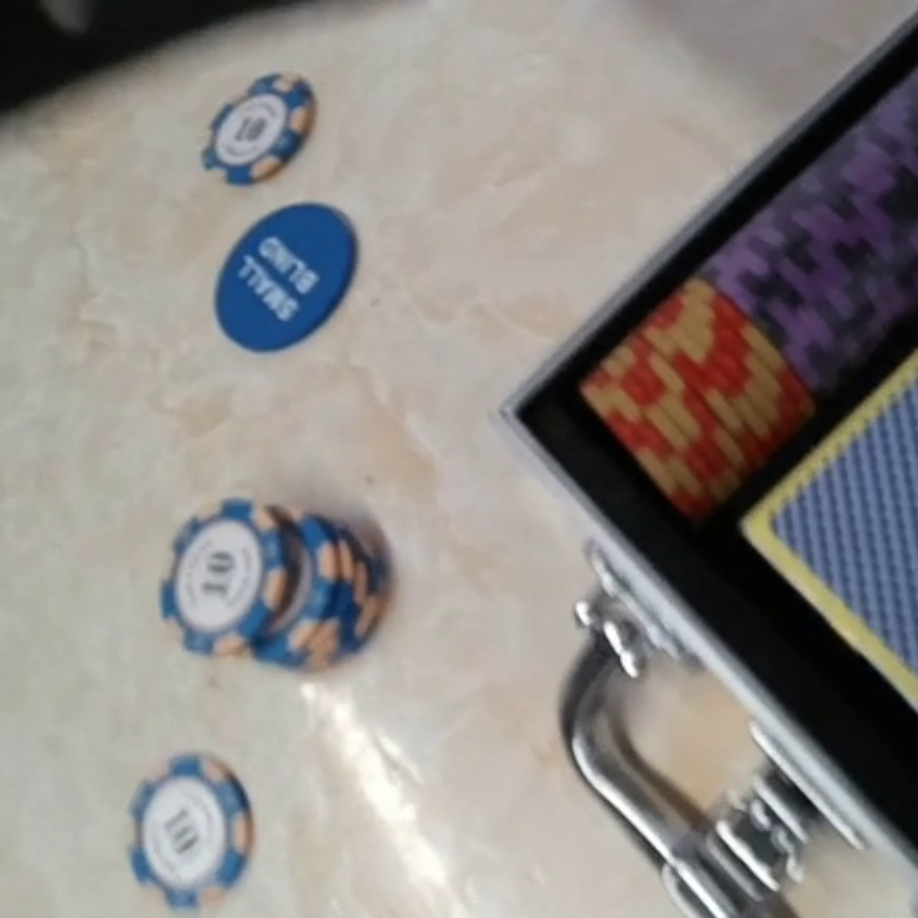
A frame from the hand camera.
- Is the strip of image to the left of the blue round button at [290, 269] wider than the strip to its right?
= no
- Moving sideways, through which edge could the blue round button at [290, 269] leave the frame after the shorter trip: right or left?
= left
